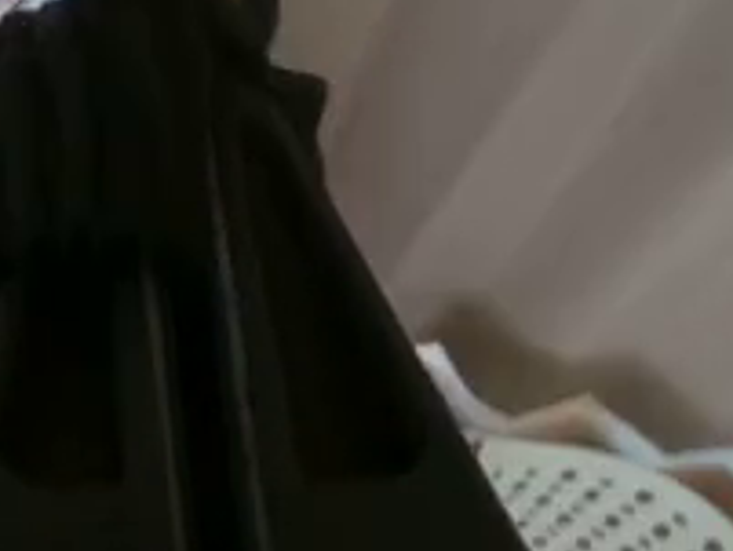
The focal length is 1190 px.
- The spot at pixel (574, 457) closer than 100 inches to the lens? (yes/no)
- yes
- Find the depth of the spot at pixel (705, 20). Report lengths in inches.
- 36.3 inches
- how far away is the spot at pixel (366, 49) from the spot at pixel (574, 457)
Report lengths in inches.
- 16.2 inches
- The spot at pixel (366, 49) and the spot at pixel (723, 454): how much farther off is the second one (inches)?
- 17.0 inches
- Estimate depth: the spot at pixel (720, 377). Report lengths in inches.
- 53.5 inches
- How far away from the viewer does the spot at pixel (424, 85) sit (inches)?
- 41.6 inches
